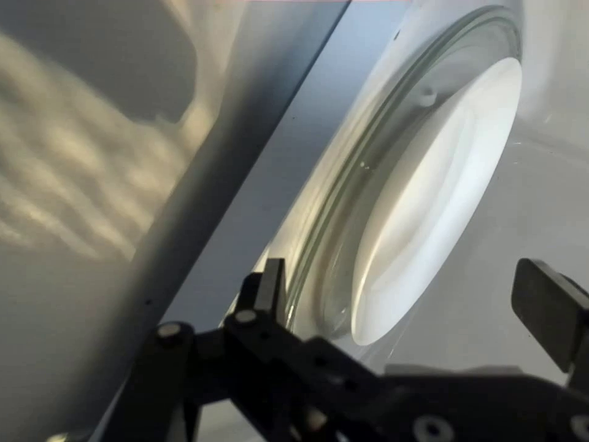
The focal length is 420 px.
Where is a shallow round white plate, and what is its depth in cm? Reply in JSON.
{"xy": [442, 174], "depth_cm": 28.8}
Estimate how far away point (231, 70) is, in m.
0.166
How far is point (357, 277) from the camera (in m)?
0.208
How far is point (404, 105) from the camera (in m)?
0.190
